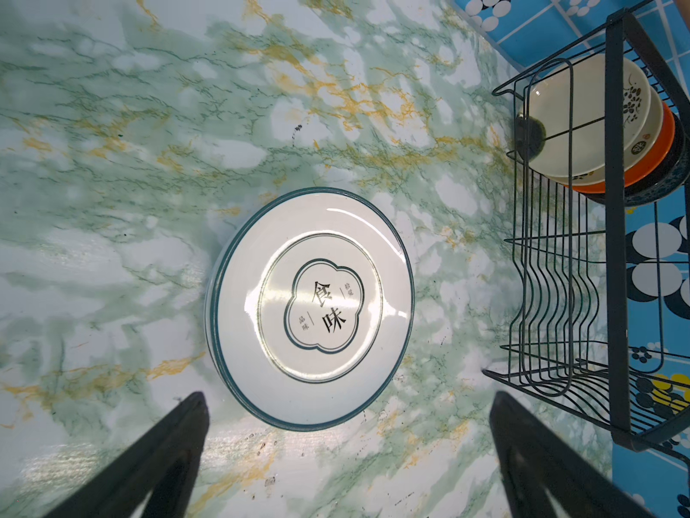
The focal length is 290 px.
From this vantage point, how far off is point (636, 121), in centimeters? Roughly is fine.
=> Around 39 cm.
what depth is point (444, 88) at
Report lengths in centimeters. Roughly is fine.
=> Around 38 cm.
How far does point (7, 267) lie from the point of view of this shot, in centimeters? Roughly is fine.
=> 17 cm, roughly.
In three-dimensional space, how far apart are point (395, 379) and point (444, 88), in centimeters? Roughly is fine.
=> approx 35 cm
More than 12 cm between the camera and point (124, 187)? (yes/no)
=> Yes
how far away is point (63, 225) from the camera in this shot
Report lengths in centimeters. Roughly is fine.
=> About 19 cm from the camera.
